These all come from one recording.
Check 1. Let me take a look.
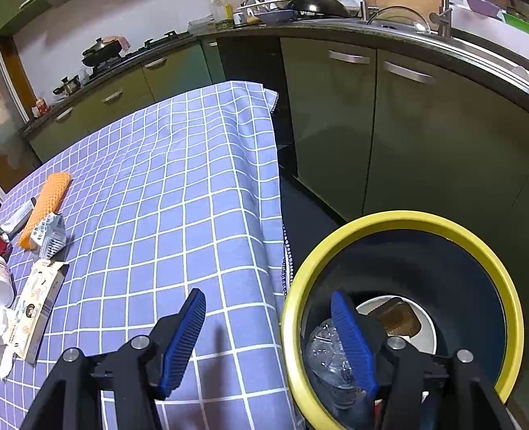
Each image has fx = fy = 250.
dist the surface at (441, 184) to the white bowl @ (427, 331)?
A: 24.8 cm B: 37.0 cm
B: 37.0 cm

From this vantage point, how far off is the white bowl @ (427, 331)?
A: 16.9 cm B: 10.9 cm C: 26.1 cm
C: 26.1 cm

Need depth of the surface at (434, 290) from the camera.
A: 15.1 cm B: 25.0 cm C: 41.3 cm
B: 25.0 cm

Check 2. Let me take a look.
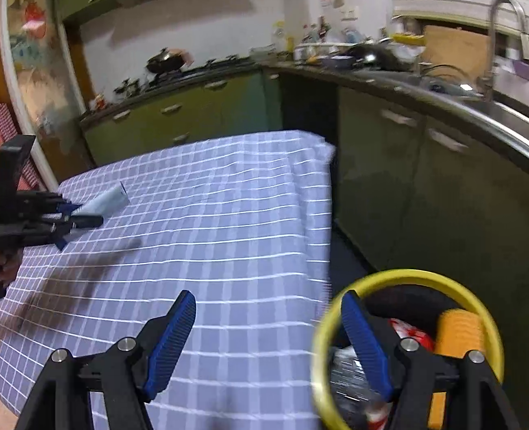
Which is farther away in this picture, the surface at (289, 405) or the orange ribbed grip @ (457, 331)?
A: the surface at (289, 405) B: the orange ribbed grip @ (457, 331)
B: the orange ribbed grip @ (457, 331)

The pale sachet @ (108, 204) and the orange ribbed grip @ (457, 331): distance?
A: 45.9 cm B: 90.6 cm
A: 45.9 cm

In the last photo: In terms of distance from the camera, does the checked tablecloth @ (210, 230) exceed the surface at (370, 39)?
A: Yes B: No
B: No

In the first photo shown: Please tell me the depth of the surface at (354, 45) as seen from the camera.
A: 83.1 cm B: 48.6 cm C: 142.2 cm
B: 48.6 cm

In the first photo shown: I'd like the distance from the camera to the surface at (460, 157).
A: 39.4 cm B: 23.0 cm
A: 39.4 cm

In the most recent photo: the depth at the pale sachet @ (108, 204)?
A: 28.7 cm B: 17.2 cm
A: 28.7 cm

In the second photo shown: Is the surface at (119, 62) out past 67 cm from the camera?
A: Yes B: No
A: Yes

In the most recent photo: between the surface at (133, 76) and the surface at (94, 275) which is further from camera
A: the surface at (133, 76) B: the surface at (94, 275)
A: the surface at (133, 76)

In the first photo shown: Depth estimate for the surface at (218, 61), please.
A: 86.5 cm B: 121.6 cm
B: 121.6 cm

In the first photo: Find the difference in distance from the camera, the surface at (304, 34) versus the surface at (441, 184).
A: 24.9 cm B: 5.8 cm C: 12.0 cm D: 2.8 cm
C: 12.0 cm

